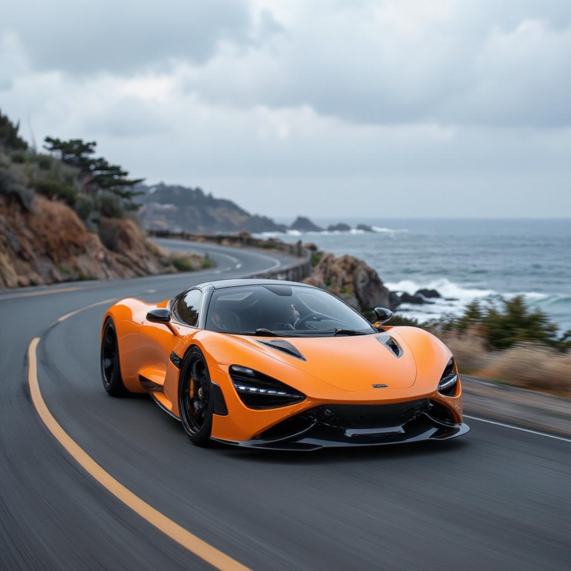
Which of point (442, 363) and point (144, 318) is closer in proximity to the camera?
point (442, 363)

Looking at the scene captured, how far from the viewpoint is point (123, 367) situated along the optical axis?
7668mm

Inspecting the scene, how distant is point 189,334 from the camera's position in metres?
6.27

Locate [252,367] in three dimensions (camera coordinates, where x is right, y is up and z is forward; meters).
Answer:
(-0.24, -0.59, 5.31)

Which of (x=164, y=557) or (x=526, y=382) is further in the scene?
(x=526, y=382)

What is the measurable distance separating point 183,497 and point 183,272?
32.6m

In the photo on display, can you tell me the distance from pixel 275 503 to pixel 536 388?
491 cm

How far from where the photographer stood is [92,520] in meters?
4.16

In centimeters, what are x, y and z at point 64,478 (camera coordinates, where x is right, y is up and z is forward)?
(-149, -130, 496)

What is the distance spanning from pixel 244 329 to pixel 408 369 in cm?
146

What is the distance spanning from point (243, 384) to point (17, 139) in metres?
41.0

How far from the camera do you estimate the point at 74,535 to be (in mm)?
3943

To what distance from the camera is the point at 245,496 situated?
14.9 ft

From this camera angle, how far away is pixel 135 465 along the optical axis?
5266 mm

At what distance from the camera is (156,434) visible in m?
6.18

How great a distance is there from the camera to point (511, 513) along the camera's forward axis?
14.1 ft

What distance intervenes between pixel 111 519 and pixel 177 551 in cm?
63

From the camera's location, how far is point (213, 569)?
3.48 meters

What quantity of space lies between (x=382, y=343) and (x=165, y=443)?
1.93 metres

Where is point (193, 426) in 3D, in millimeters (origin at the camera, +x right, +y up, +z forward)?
(-727, -1121, 5824)

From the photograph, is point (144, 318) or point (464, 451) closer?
point (464, 451)

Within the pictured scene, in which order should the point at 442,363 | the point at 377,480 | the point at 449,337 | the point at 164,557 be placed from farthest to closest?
the point at 449,337 → the point at 442,363 → the point at 377,480 → the point at 164,557

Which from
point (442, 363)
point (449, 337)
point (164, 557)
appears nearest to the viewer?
point (164, 557)
